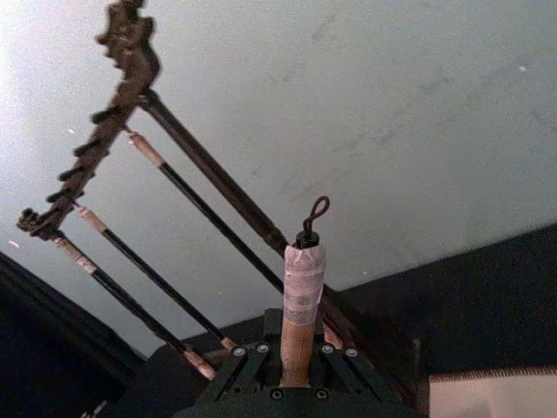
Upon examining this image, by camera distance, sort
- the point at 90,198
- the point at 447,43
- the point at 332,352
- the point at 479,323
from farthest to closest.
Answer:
the point at 90,198
the point at 479,323
the point at 447,43
the point at 332,352

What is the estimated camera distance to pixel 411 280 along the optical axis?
16.69 inches

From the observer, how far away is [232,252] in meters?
0.567

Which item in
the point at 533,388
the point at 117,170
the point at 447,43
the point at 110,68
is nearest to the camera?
the point at 533,388

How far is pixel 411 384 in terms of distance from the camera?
28.4 centimetres

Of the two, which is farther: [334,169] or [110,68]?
[110,68]

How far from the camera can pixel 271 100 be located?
374 millimetres

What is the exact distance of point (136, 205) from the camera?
0.582m

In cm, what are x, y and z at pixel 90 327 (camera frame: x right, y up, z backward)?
(-52.8, -33.6, -96.1)

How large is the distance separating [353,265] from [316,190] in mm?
131

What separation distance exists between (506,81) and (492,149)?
64 millimetres

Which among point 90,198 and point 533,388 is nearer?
point 533,388

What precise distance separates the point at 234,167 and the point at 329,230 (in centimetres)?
15.1

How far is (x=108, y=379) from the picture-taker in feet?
3.175

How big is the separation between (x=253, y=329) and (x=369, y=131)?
44.8 centimetres

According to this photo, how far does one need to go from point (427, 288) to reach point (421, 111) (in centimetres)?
20.0

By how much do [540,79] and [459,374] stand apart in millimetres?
254

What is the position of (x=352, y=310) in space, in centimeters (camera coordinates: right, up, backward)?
(5.8, -7.8, -26.5)

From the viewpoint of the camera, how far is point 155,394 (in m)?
0.720

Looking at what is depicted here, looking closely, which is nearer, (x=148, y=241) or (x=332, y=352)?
(x=332, y=352)

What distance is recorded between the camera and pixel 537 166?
318 millimetres

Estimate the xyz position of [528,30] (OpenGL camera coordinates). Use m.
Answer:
(0.194, 0.137, -0.262)

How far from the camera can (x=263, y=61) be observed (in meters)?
0.350
